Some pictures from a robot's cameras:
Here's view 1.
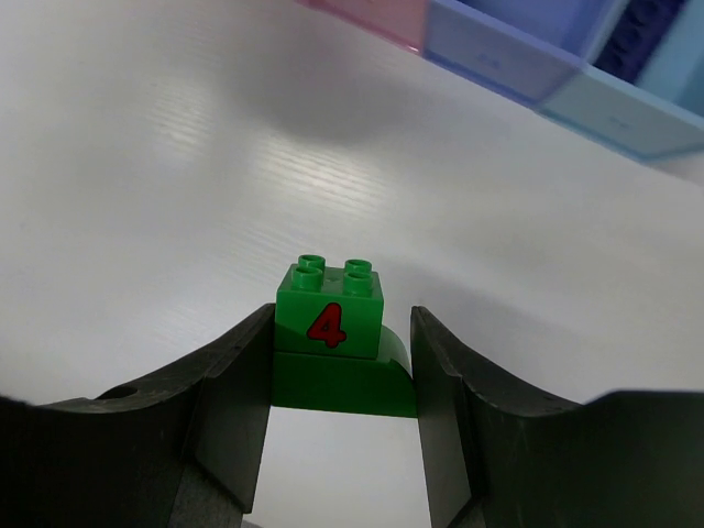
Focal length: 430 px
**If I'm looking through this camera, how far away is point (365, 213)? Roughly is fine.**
27 centimetres

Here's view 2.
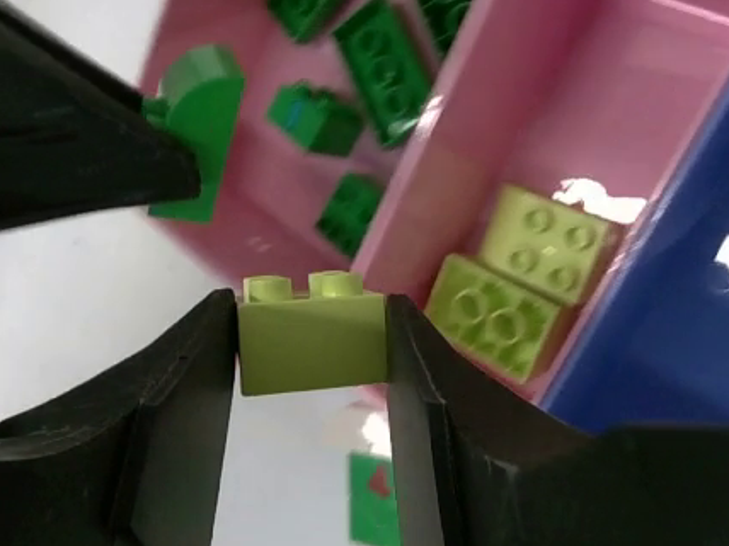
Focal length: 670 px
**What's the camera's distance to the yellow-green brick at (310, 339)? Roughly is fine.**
14 centimetres

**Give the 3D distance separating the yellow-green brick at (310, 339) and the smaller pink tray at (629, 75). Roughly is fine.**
17 centimetres

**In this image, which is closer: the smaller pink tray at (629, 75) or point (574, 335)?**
point (574, 335)

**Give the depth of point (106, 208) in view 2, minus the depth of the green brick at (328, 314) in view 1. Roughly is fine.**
5 centimetres

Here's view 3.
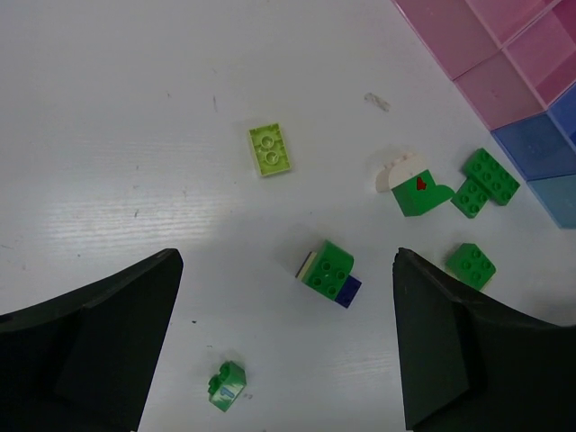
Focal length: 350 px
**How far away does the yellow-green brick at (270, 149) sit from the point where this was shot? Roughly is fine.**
35 centimetres

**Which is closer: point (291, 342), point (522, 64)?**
point (291, 342)

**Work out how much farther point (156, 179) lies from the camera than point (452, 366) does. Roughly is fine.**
26 centimetres

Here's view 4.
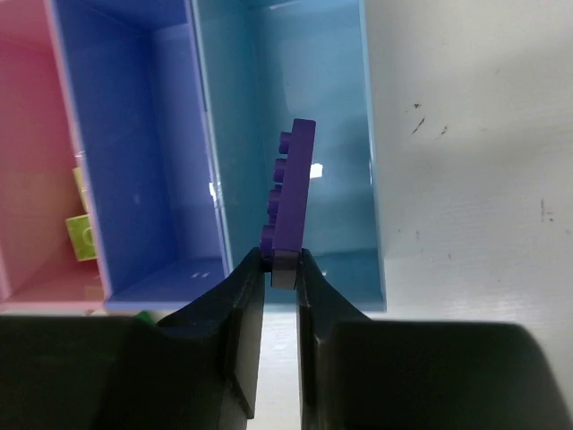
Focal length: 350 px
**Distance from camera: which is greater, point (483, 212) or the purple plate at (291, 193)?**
point (483, 212)

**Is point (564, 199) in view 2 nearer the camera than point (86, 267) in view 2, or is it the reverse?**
point (564, 199) in view 2

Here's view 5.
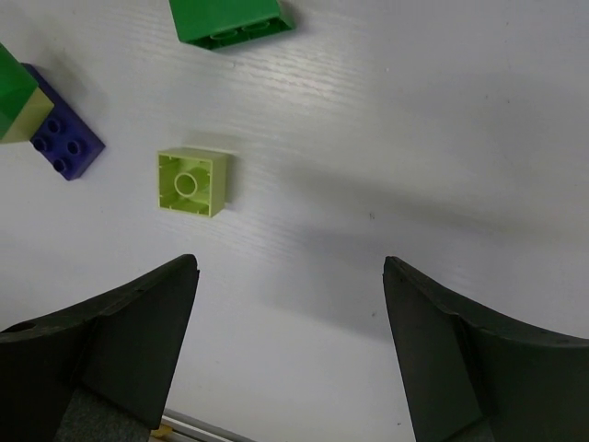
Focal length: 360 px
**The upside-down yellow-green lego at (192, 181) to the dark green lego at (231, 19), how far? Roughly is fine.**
8 centimetres

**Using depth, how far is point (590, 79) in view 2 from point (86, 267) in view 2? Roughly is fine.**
34 centimetres

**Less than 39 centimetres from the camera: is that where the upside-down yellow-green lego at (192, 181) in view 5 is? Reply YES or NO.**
YES

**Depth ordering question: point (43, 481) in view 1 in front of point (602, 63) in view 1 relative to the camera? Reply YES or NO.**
YES

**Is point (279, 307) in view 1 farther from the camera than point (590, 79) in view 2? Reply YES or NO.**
NO

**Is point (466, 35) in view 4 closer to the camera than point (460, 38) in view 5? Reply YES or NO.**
NO

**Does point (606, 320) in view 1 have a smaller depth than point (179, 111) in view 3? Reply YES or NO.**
YES

